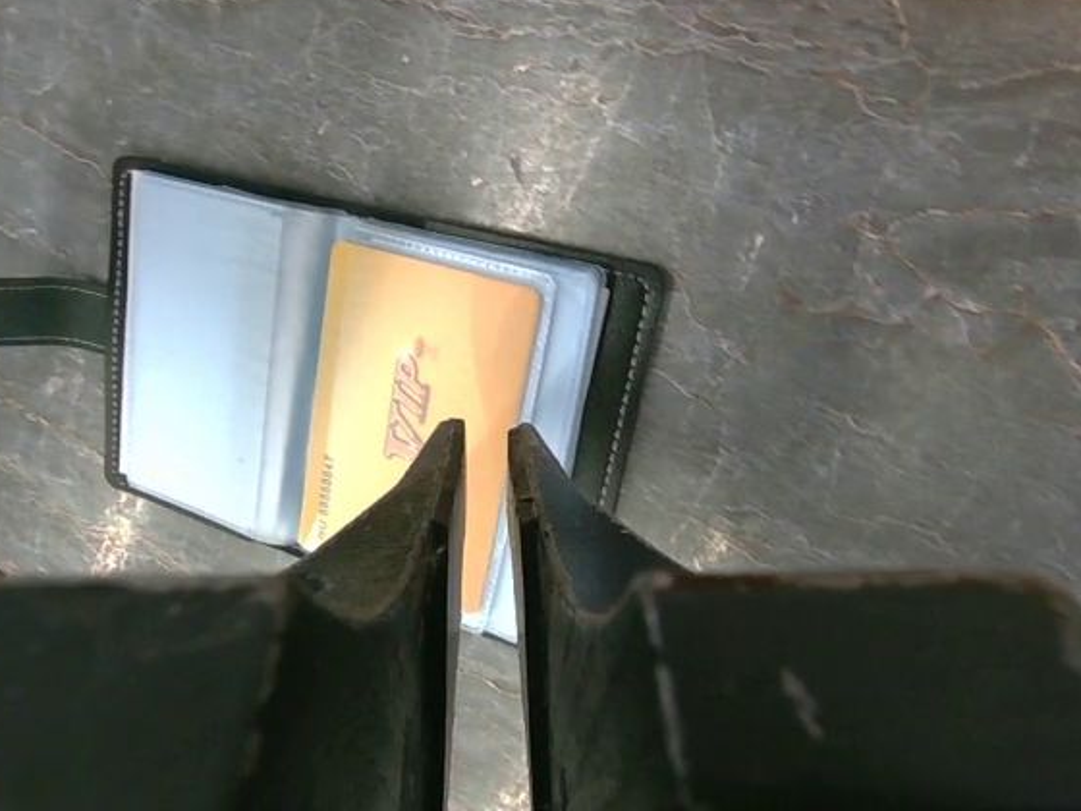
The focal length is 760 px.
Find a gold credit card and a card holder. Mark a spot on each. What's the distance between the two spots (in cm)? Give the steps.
Gold credit card: pixel (427, 342), depth ≈ 18.0 cm
Card holder: pixel (209, 319), depth ≈ 20.8 cm
Offset across the image ≈ 6.3 cm
Depth offset = 20.8 − 18.0 = 2.8 cm
Total distance = √(offset across the image² + depth offset²) = √(6.3² + 2.8²) = 6.9 cm
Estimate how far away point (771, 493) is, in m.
0.17
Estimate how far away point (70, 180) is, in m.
0.23
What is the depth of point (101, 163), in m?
0.22
